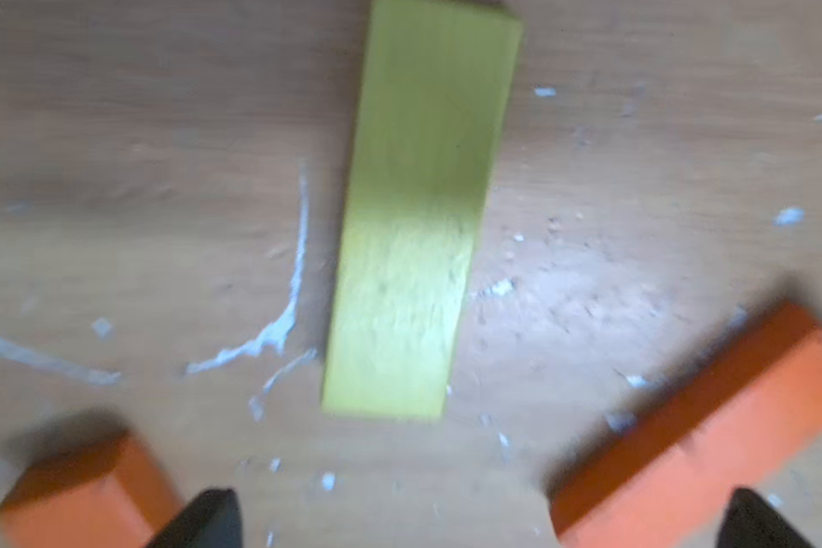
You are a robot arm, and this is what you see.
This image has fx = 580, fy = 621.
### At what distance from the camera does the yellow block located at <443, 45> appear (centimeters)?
About 11.1cm

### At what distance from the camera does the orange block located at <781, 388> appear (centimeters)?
About 15.2cm

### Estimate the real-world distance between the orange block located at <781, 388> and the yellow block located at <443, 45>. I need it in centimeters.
About 12.2cm

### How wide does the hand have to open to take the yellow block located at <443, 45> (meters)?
About 0.028m

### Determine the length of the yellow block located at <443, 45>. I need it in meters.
About 0.089m

